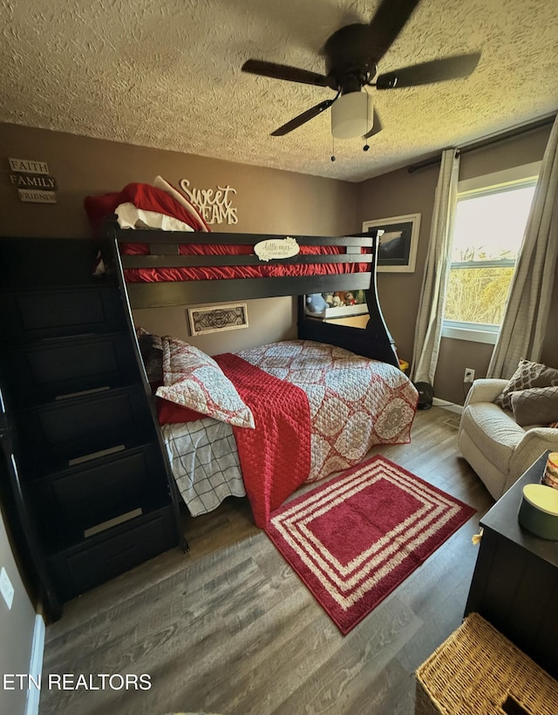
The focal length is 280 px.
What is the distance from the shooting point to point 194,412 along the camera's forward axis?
1.54 m

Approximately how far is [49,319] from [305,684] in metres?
2.03

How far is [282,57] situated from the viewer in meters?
1.31

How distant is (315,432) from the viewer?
1.88 metres

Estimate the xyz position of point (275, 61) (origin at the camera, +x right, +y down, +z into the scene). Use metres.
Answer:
(-0.01, -1.43, 1.34)

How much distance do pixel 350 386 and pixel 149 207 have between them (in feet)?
5.42

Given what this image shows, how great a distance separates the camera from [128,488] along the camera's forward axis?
1.50 m

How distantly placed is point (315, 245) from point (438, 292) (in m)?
1.54

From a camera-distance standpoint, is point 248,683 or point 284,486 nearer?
point 248,683

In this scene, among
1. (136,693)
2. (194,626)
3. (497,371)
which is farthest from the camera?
(497,371)

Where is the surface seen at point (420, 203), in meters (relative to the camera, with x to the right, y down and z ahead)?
(1.44, -1.56, 2.83)

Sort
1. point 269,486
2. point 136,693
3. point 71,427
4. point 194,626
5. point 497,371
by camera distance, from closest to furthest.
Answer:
point 136,693 → point 194,626 → point 71,427 → point 269,486 → point 497,371

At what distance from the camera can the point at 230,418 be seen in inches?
59.3

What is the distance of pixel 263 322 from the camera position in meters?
3.08

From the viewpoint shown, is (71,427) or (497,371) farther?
(497,371)

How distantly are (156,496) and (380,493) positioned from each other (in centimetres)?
141

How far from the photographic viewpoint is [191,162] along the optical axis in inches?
93.4

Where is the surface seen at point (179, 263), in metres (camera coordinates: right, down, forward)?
(-0.52, -0.49, 1.44)

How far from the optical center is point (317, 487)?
1.95 metres

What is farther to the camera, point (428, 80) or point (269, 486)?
point (269, 486)

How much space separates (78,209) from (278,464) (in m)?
2.28

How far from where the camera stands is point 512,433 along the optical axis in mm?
1707

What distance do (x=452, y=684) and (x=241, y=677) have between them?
74 centimetres
